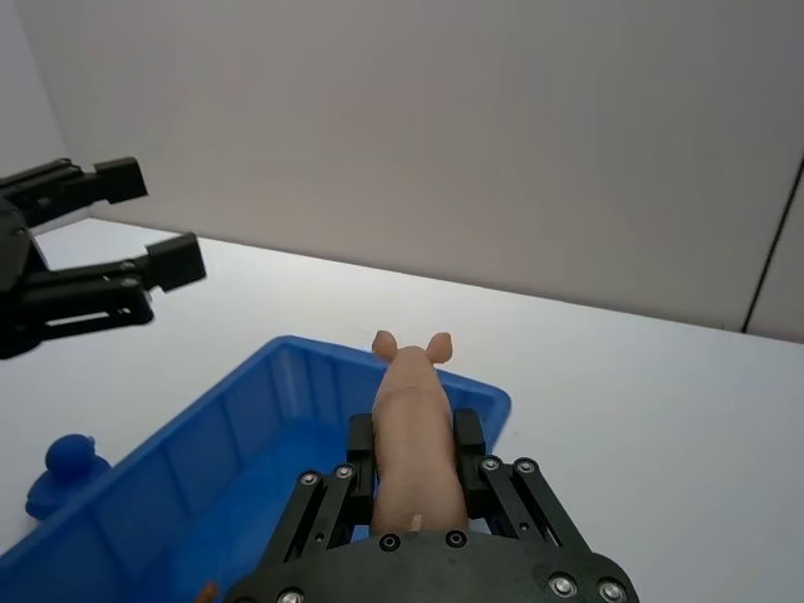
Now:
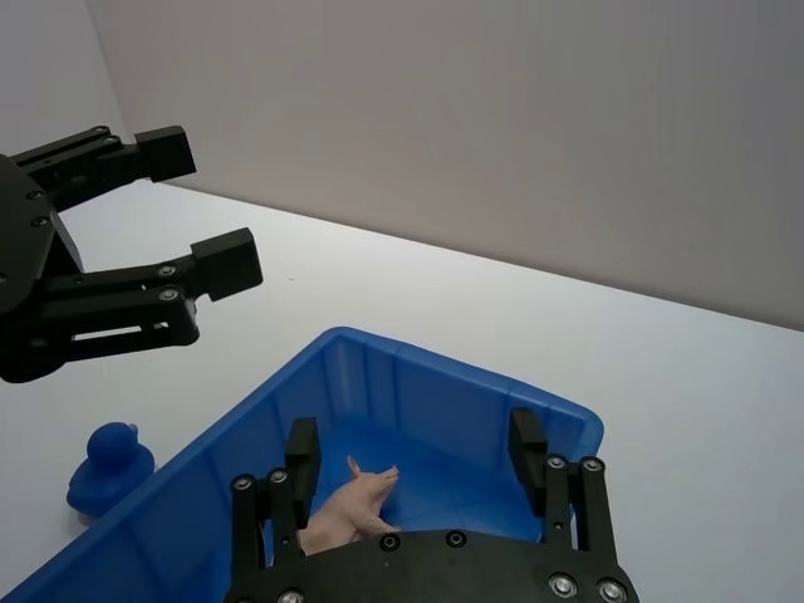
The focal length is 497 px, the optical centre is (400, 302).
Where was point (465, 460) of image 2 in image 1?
hidden
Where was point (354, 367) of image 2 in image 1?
[298, 372]
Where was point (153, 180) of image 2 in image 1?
[110, 202]
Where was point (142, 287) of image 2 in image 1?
[105, 278]
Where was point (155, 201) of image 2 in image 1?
[103, 239]
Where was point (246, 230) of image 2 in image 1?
[193, 235]
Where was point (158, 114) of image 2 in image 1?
[106, 156]
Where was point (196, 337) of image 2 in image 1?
[151, 317]
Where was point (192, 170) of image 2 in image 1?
[144, 193]
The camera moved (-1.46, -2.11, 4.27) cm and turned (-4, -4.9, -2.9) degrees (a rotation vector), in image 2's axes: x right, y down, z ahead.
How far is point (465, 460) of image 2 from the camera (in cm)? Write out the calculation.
Match in image 1: hidden, so can't triangulate
Depth ≈ 31.9 cm
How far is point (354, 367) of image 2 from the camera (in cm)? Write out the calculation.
Match in image 1: (298, 372)
Lens distortion: small
With the camera's turn undone = (298, 372) rotated by (4, 4.9, 2.9) degrees = (340, 332)
Parallax in y = 332 − 367 = -35 px
Pixels from centre = 332 − 302 = 30 px
Depth = (focal length × move down − pixels from centre × move ahead) ÷ parallax = (497 × (-2.11) − 30 × 4.27) ÷ (-35) = (-1048.67 − 128.1) ÷ (-35) = -1176.77 ÷ (-35) = 33.6 cm
